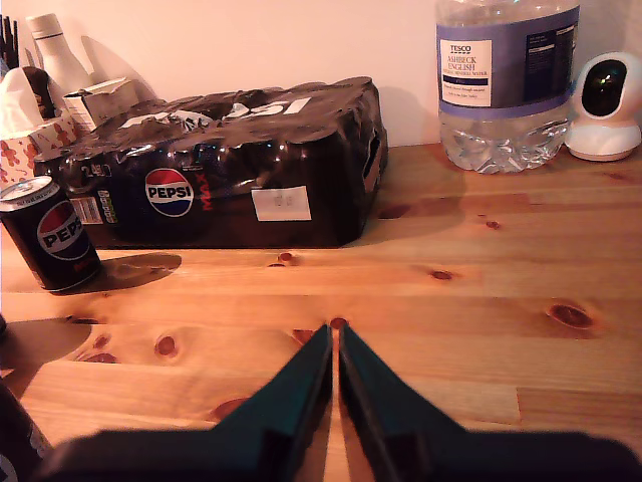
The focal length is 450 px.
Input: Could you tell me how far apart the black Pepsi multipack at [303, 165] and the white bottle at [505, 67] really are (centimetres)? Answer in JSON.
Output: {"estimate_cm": 24.4}
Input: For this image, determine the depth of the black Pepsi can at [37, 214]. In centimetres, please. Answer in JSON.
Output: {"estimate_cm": 45.1}
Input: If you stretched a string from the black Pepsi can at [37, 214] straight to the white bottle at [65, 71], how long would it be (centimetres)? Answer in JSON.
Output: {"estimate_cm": 37.0}
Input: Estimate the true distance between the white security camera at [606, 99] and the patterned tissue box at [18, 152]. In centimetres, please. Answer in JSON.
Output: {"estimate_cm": 76.8}
